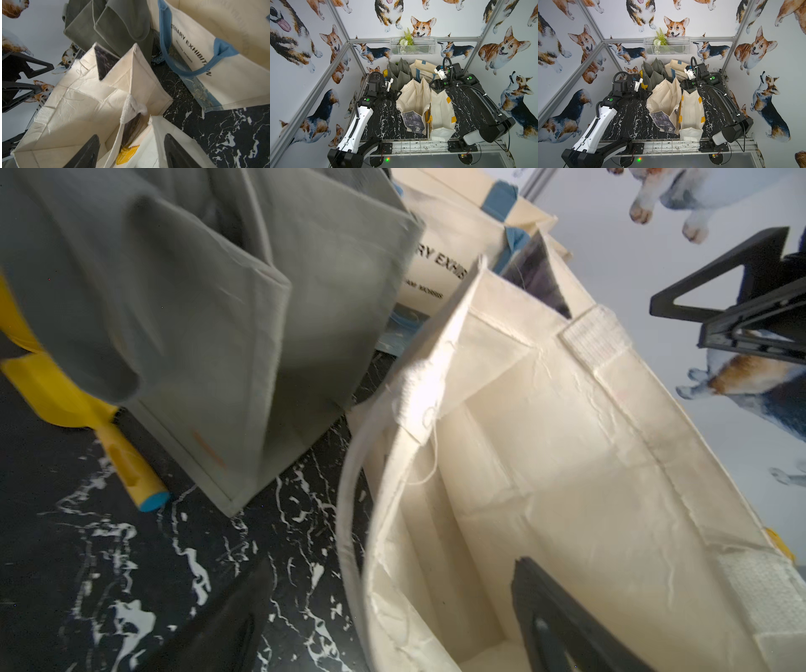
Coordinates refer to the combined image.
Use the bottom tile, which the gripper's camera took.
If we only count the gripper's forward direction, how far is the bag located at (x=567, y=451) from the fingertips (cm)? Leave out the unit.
15.0

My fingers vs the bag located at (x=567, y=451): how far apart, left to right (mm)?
right 157

